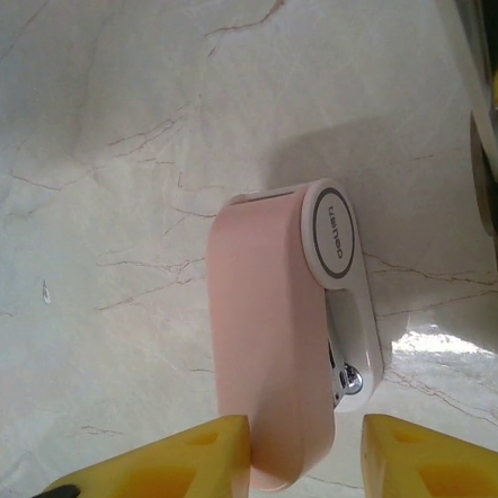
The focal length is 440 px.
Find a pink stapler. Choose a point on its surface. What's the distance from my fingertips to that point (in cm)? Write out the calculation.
Where the fingertips would meet: pixel (304, 439), depth ≈ 9.3 cm
Pink stapler: pixel (296, 348), depth ≈ 9.2 cm
Forward = object depth - fingertip depth = 9.2 - 9.3 = -0.1 cm
Right of the fingertips ≈ -0.2 cm
Down from the fingertips ≈ -1.9 cm
Distance = √(forward² + right² + down²) = √((-0.1)² + (-0.2)² + (-1.9)²) = 1.9 cm
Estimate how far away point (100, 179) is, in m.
0.156
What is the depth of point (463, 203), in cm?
10.0
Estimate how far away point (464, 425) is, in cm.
11.8
